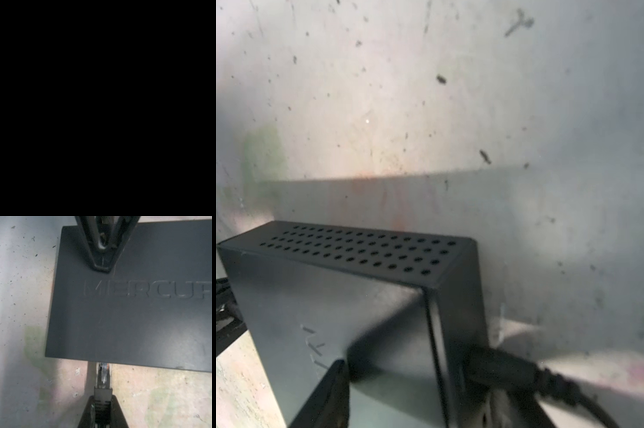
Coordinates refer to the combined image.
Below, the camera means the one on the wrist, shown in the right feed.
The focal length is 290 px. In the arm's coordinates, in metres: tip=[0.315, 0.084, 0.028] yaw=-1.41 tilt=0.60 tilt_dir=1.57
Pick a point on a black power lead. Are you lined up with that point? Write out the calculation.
Black power lead: pixel (509, 371)
Spot straight below the gripper: (410, 373)
Offset right in the image ≈ 0.029 m
Offset up in the image ≈ 0.016 m
Image right, in the arm's axes = (cos(yaw), sin(yaw)) = (cos(-1.41), sin(-1.41)) = (0.160, -0.987)
Image up, in the arm's axes = (-sin(yaw), cos(yaw)) = (0.987, 0.160)
Move = offset right × image right + offset up × image up = 0.029 × (0.160, -0.987) + 0.016 × (0.987, 0.160) = (0.020, -0.026) m
Target = tip + move = (0.315, 0.084) + (0.020, -0.026) = (0.335, 0.058) m
Length of the move = √(0.020² + (-0.026)²) = 0.033 m
Lined up (within 0.02 m)? 0.033 ≥ 0.02, so no
